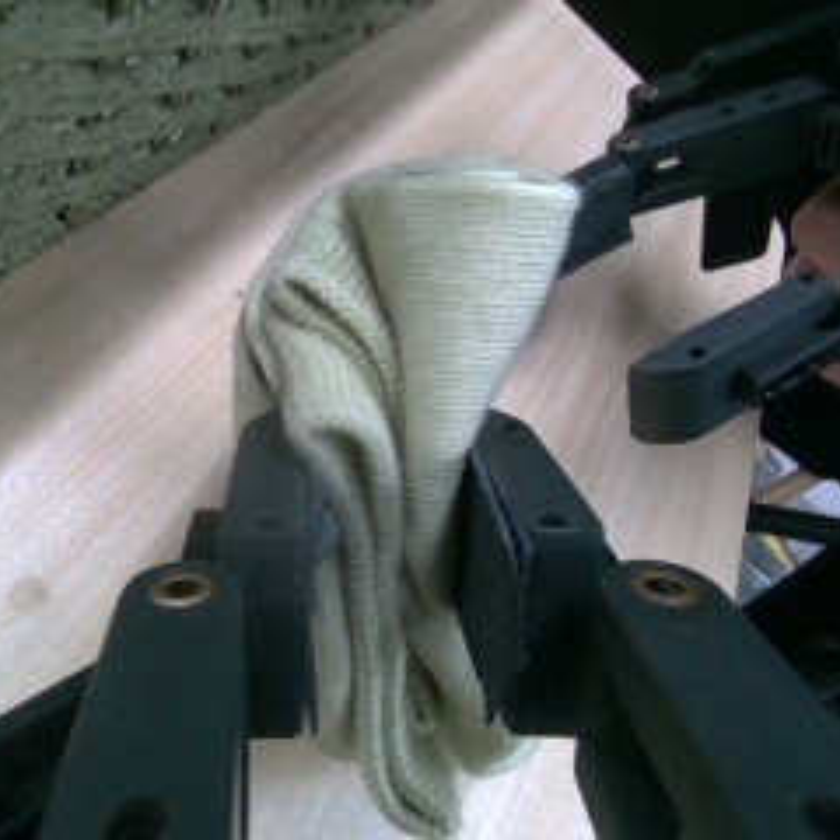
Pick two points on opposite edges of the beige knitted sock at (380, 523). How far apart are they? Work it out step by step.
Actual size ≈ 7.0 cm
Edge pixels: (356, 753), (420, 161)
Apparent size = √((420 - 356)² + (753 - 161)²) = 595 px
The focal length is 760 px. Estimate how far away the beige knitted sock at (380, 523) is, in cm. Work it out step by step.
Distance = focal length · actual size / apparent size = 760 · 7.0 / 595 = 8.9 cm
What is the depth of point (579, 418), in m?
0.227
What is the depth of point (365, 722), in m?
0.089
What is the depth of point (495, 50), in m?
0.312
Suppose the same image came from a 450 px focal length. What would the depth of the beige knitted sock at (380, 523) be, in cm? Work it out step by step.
Distance = focal length · actual size / apparent size = 450 · 7.0 / 595 = 5.3 cm
